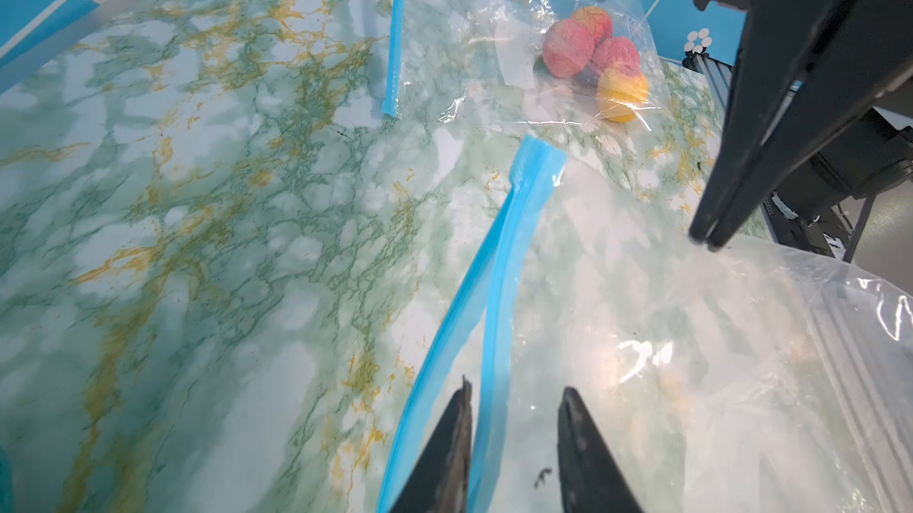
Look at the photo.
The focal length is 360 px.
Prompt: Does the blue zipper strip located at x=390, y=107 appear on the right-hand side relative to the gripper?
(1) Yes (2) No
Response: (2) No

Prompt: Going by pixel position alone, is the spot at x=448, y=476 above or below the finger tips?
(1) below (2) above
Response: (1) below

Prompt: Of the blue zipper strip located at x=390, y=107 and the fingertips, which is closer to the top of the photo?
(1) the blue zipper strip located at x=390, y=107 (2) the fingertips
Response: (1) the blue zipper strip located at x=390, y=107

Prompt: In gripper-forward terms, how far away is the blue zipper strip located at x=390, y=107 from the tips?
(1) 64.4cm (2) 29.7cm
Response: (2) 29.7cm

